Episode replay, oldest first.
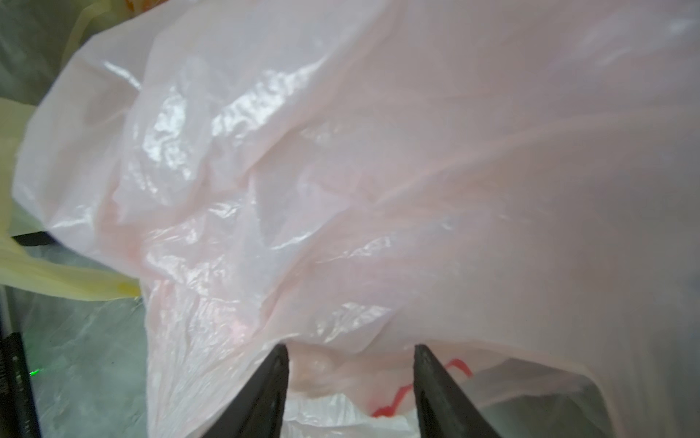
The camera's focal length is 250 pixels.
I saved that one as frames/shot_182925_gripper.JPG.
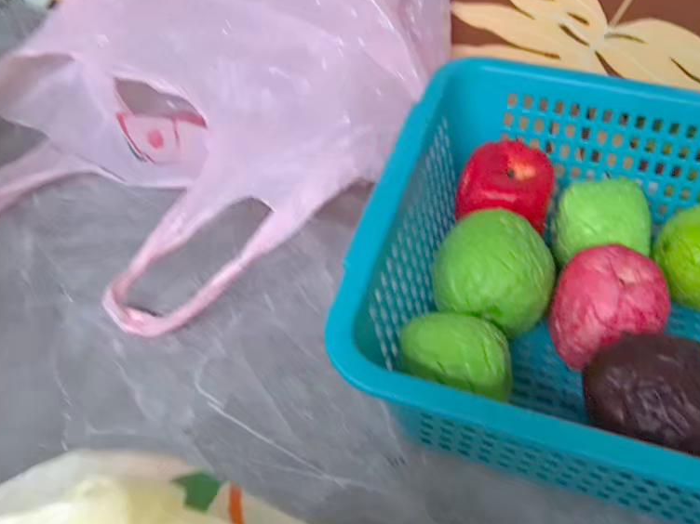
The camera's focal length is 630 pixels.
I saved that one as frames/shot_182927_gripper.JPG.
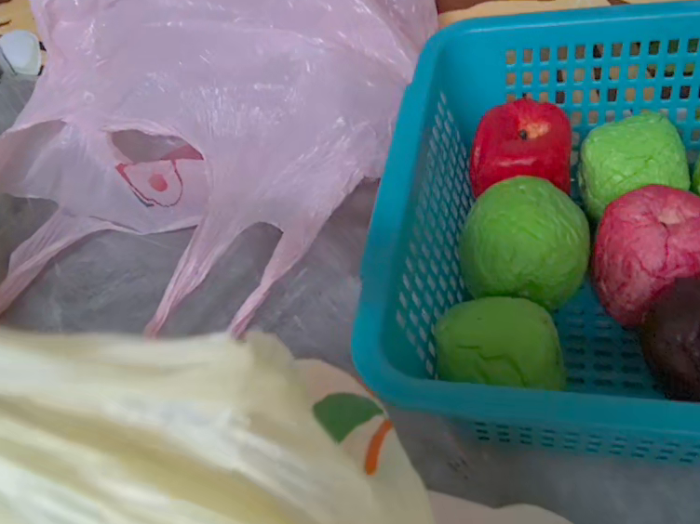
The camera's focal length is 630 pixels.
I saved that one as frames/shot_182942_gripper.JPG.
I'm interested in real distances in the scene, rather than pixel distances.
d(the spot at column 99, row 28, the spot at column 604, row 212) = 38.6 cm
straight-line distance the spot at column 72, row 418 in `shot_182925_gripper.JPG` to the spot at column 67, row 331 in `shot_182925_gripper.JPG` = 6.9 cm
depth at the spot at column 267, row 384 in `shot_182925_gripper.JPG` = 7.4 cm
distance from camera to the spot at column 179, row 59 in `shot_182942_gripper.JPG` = 44.7 cm
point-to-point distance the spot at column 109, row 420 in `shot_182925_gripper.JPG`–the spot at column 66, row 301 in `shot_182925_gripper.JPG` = 12.0 cm
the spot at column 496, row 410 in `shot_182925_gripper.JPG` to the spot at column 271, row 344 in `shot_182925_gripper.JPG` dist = 14.4 cm
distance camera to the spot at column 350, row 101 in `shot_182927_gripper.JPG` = 41.3 cm
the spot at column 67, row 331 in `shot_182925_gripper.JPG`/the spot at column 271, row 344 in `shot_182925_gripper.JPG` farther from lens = The spot at column 67, row 331 in `shot_182925_gripper.JPG`
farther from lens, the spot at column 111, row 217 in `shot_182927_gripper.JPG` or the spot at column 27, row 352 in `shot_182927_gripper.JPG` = The spot at column 111, row 217 in `shot_182927_gripper.JPG`
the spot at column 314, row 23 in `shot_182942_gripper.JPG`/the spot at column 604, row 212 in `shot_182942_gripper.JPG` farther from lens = The spot at column 314, row 23 in `shot_182942_gripper.JPG`
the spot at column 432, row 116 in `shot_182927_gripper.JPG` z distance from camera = 39.4 cm
